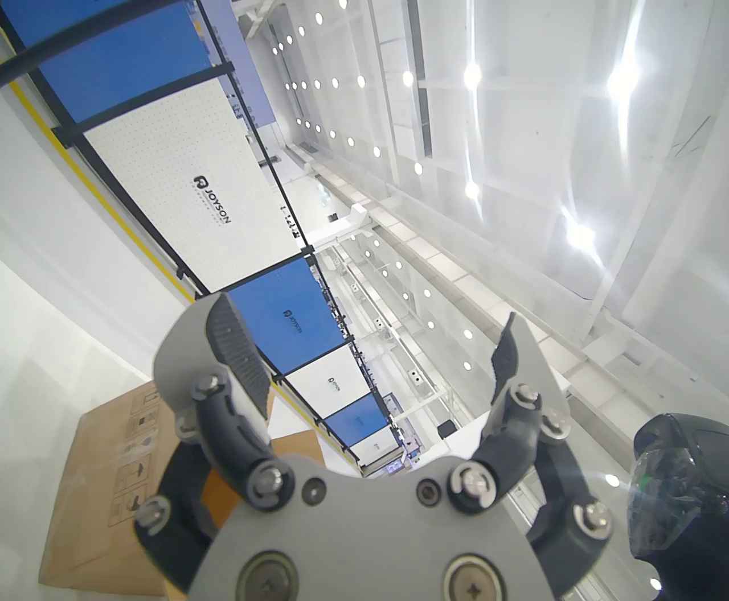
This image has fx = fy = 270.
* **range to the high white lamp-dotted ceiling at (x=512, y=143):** 4.63 m
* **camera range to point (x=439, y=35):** 4.63 m
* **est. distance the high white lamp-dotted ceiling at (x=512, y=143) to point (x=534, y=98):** 0.74 m
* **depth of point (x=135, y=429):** 0.36 m
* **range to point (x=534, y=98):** 3.99 m
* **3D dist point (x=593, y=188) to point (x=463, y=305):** 3.53 m
